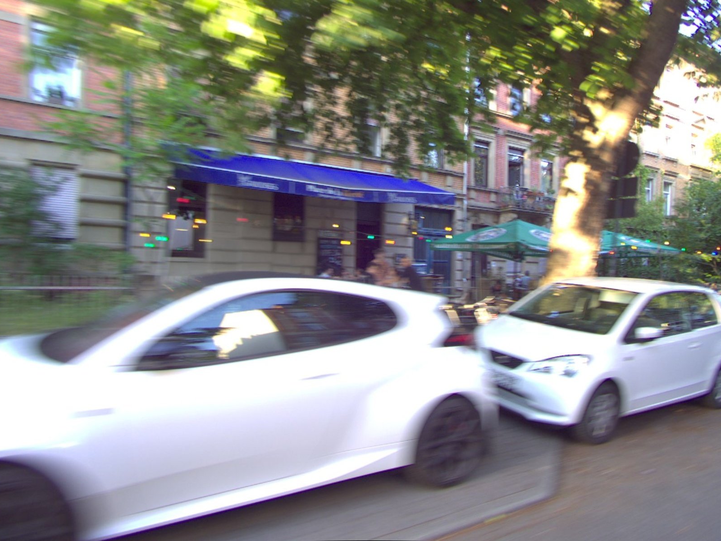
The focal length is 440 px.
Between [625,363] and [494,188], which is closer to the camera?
[625,363]

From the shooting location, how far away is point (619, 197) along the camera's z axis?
7534 millimetres

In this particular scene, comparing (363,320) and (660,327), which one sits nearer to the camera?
(363,320)

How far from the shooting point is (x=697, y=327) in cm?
497

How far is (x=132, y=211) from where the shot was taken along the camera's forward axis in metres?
12.8

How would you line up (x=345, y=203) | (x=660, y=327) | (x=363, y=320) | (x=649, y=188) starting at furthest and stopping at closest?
(x=649, y=188), (x=345, y=203), (x=660, y=327), (x=363, y=320)

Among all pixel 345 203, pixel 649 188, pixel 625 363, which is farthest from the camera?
pixel 649 188

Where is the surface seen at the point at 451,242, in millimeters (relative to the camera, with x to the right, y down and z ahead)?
(2871, -840, 13847)

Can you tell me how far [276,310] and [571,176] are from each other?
5734 mm

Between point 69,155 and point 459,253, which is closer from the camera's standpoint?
point 69,155

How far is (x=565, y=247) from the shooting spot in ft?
22.3

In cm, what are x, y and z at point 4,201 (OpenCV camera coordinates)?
(-785, -147, 1003)

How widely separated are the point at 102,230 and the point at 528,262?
56.8ft

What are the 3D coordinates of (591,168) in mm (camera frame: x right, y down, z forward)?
(3534, -1490, 6681)

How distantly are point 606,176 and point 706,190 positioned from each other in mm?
16119

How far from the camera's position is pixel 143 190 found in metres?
11.9

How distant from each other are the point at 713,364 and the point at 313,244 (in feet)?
38.8

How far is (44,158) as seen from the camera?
1176cm

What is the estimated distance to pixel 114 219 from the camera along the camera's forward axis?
1243 cm

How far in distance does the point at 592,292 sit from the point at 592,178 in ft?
5.78

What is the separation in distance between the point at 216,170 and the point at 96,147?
3759 millimetres

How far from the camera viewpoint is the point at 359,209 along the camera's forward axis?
1656cm

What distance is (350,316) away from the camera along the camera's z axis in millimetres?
3097
